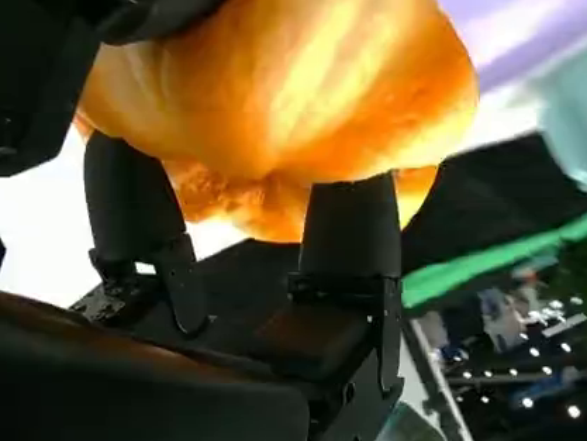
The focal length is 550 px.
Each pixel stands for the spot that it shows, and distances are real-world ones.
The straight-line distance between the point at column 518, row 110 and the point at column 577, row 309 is 4079mm.
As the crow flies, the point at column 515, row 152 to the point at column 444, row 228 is 178mm.
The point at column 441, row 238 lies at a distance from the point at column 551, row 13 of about 492mm.
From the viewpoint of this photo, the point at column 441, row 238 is 768mm away.
